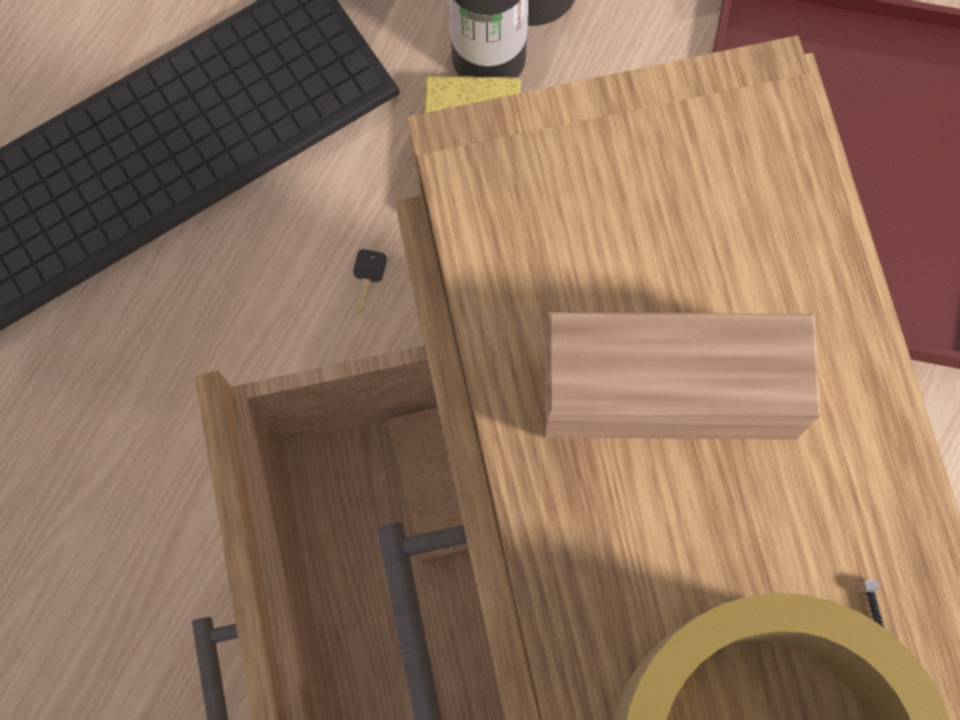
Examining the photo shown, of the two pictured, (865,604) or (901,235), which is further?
(901,235)

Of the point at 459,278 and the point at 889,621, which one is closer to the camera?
the point at 889,621

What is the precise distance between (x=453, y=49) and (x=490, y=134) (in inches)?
22.22

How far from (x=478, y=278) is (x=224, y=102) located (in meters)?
0.63

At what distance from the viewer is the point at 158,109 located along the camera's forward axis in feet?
3.43

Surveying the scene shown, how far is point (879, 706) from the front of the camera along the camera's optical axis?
0.42 meters

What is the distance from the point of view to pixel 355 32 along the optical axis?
106.4 centimetres

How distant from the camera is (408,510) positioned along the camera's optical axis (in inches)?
31.02

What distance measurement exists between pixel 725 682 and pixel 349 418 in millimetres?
376

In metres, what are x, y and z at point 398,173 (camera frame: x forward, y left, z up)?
(1.045, 0.064, 0.147)

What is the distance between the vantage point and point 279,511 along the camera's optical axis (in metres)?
0.72

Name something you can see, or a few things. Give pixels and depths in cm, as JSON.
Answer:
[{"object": "keyboard", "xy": [176, 141], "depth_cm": 103.7}, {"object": "block", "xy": [680, 375], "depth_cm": 43.1}]

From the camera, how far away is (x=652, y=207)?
48.7cm

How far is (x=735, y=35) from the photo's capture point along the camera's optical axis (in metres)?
1.07

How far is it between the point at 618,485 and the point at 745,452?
1.81 inches

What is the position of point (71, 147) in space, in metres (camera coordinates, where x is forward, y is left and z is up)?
(1.038, 0.319, 0.166)

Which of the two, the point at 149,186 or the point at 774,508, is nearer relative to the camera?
the point at 774,508

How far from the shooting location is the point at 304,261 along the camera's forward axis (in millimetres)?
1027
